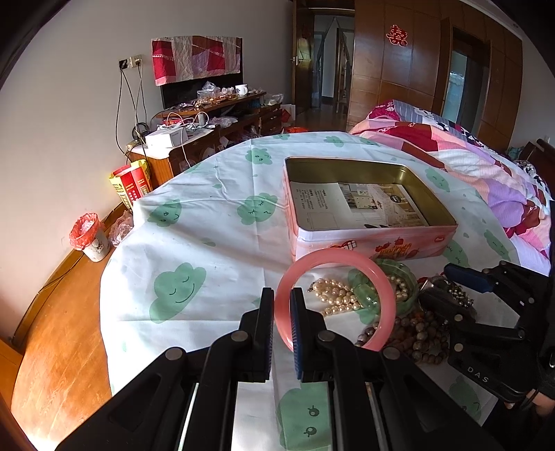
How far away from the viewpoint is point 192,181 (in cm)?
30.0

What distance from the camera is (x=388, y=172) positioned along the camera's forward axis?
0.291 meters

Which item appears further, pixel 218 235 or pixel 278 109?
pixel 278 109

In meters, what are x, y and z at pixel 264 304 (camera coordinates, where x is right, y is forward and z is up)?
(-0.008, 0.102, -0.032)

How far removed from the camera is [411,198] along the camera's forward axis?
285mm

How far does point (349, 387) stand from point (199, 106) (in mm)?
1504

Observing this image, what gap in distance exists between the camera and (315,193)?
0.290m

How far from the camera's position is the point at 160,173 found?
1.084 meters

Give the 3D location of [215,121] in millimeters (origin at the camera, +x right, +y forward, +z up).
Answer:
(-433, 1250, 796)

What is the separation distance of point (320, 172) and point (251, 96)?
148.4 cm

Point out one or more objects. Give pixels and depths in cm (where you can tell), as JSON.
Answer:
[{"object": "pink bangle", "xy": [347, 258]}, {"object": "pink tin", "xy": [368, 243], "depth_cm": 18.3}]

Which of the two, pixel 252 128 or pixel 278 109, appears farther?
pixel 278 109

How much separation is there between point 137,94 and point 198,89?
1.567ft

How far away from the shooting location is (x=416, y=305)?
0.155 meters

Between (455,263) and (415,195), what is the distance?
12.3 centimetres

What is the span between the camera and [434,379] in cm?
10.8

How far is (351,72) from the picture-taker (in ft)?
7.247

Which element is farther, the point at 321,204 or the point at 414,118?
the point at 414,118
